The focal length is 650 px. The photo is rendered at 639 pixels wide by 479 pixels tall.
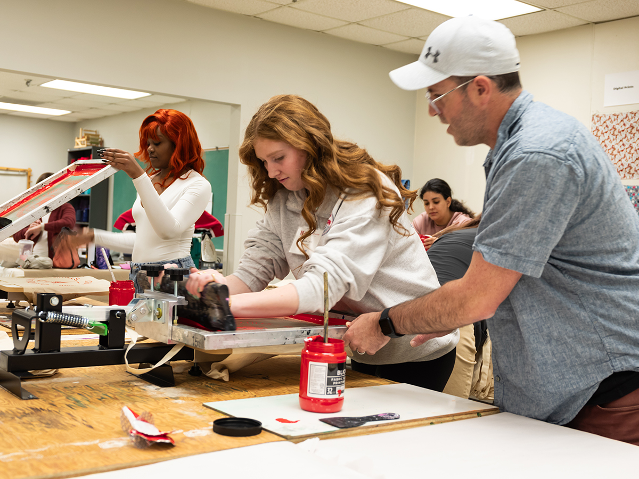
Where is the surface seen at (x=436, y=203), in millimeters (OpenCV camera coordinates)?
(891, -274, 4973)

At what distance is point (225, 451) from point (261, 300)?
471 millimetres

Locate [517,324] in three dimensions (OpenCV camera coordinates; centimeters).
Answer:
(37, 16, 123)

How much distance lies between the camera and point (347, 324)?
1475 millimetres

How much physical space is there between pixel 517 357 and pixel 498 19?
190 inches

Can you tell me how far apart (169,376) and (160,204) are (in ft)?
3.53

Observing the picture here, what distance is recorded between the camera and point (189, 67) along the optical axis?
5.35m

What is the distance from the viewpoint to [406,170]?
6849 mm

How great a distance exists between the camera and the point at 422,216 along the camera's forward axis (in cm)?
525

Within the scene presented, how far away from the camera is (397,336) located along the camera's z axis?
135 centimetres

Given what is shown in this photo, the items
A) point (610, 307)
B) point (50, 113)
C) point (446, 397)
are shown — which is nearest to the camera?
point (610, 307)

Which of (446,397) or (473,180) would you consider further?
(473,180)

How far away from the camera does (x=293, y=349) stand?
1403 mm

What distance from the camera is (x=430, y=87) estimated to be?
4.19ft

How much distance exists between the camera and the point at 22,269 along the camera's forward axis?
119 inches

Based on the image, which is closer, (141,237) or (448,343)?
(448,343)

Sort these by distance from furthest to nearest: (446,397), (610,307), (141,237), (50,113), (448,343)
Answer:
(50,113)
(141,237)
(448,343)
(446,397)
(610,307)

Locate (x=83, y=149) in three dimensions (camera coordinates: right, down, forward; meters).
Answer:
(-3.50, -1.34, 9.61)

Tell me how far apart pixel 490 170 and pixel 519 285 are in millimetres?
220

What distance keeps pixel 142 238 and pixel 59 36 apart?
2.94 meters

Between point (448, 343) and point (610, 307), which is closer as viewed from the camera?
point (610, 307)

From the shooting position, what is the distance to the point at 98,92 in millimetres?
7743

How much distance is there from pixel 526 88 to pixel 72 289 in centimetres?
453
